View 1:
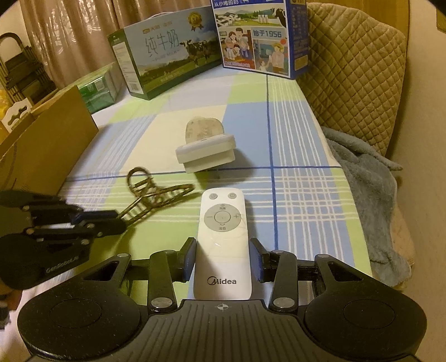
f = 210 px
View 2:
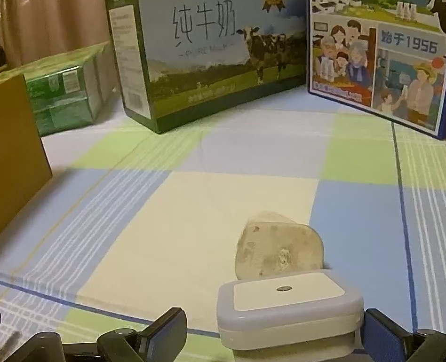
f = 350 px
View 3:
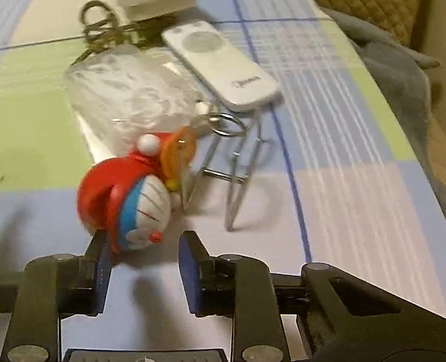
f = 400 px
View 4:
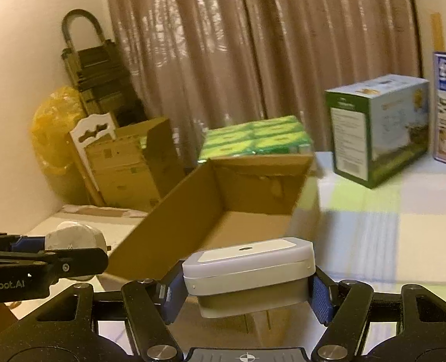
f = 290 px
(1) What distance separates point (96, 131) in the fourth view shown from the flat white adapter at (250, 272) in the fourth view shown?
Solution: 1.624 meters
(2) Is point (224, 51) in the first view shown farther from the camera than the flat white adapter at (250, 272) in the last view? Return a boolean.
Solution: true
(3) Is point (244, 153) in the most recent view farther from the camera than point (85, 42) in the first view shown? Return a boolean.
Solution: false
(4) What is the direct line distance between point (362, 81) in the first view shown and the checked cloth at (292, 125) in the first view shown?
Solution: 0.411 meters
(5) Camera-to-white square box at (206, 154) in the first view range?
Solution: 0.209 meters
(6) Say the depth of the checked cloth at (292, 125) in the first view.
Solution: 0.296 meters
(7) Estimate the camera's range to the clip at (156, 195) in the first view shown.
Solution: 0.248 meters
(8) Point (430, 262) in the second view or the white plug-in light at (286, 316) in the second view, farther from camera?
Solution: point (430, 262) in the second view
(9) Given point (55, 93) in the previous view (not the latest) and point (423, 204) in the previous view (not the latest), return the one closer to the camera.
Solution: point (423, 204) in the previous view (not the latest)
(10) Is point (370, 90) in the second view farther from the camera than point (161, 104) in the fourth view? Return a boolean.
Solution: false
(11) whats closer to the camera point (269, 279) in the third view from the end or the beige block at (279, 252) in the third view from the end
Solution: point (269, 279) in the third view from the end
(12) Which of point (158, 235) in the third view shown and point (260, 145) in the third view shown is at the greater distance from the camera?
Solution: point (260, 145) in the third view shown
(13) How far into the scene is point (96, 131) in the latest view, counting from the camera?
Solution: 1.526 meters
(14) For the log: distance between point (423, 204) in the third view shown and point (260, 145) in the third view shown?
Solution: 0.111 meters
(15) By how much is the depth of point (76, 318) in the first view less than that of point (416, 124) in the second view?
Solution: 0.341 meters
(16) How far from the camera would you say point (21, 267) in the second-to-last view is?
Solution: 0.193 meters
